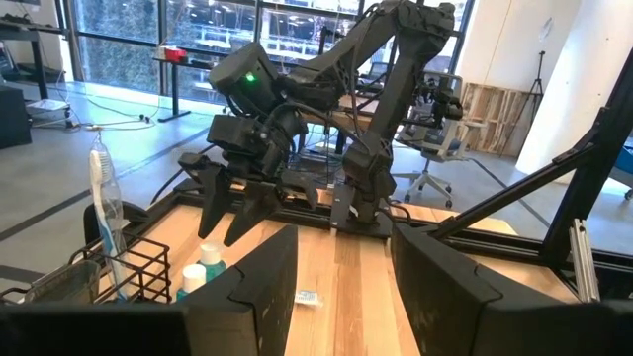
If the image were wrongly displayed as its mirror image, which way would one look from the toothbrush near (104, 187) to find the bottle near (212, 261), left or right?
Answer: Left.
Which side of the bottle near (212, 261), right or left from the camera's view, can a gripper come in from sideways with no risk of bumping the toothbrush near (104, 187)?
Answer: Right.
In a Cartesian frame with y pointing up over the image, would subtracting the y of the bottle near (212, 261) from the y of the toothbrush near (104, 187) give a positive or negative number?
Answer: Positive.
